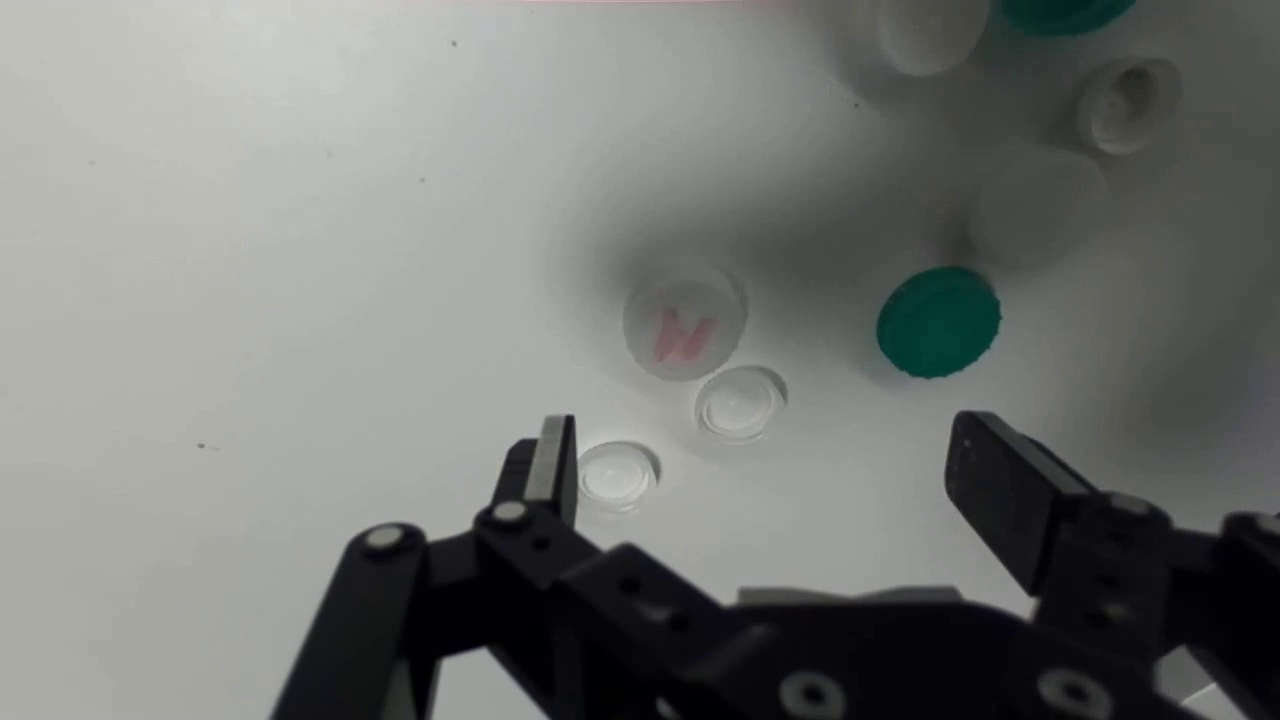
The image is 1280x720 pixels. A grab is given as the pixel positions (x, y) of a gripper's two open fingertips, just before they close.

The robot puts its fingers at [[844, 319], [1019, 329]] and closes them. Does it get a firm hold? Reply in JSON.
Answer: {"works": true}

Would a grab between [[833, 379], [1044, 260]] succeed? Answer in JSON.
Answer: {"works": true}

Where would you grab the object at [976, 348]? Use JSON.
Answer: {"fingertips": [[866, 380], [1011, 254]]}

